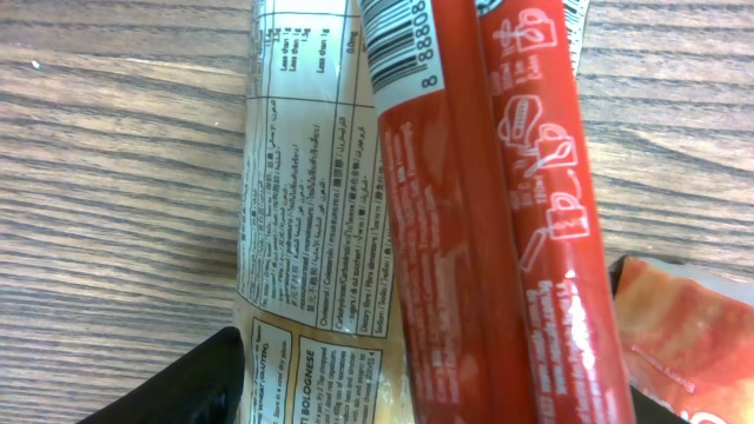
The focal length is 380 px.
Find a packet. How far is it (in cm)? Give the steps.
Position in the image: (580, 375)
Edges: (512, 220), (595, 207)
Size in pixels = √((595 - 512)² + (220 - 207)²) = 84 px
Physical size ≈ 1.2 cm
Depth = focal length × physical size / size in pixels = 380 × 1.2 / 84 = 5.4 cm
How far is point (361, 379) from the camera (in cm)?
8.6
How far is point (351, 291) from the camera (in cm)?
8.5
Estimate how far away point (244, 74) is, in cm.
11.0
